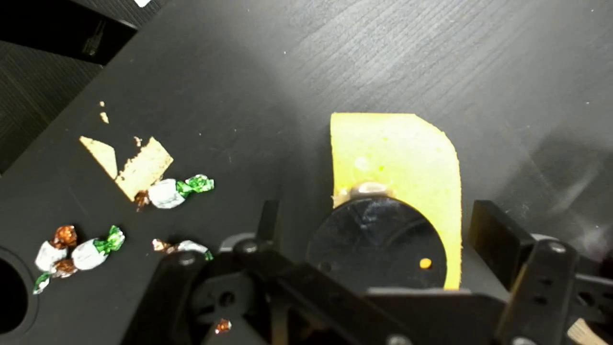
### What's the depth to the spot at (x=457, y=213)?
Approximately 20.2 centimeters.

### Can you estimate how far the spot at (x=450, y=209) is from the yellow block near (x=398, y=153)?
approx 4.4 centimeters

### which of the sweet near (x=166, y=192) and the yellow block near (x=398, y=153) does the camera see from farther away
The sweet is more distant.

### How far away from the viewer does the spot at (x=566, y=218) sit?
Close to 24.3 centimeters.

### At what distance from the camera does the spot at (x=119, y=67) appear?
About 26.7 centimeters from the camera.

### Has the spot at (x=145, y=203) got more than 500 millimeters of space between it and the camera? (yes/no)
No.

